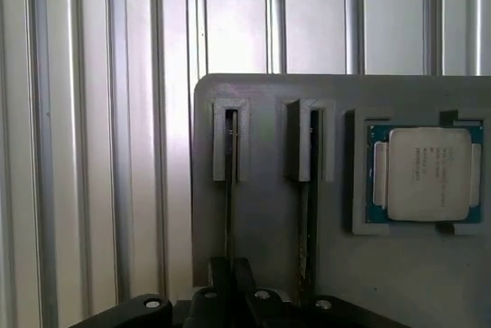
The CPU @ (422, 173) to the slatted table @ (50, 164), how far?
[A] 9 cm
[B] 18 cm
[B] 18 cm
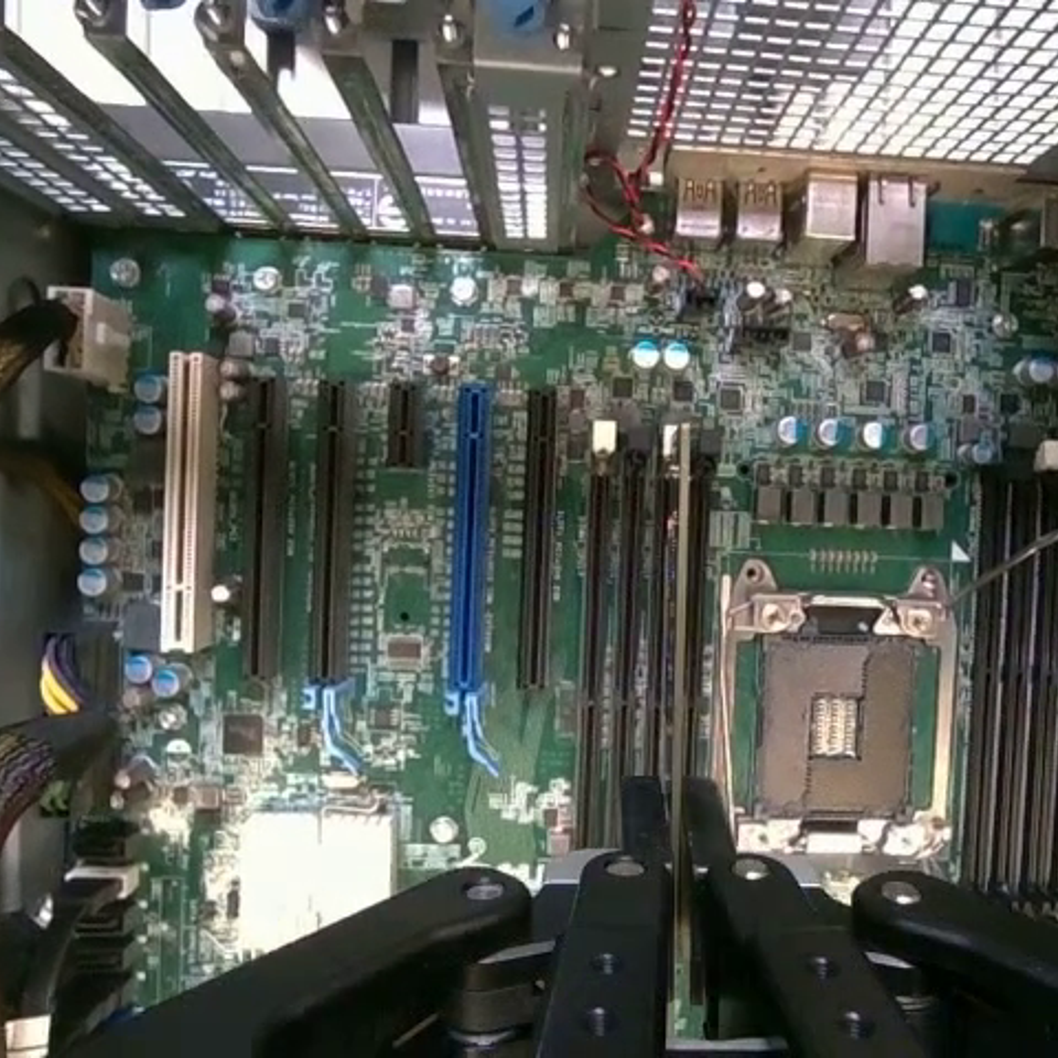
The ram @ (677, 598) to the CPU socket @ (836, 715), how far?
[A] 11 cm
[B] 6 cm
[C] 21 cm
[B] 6 cm
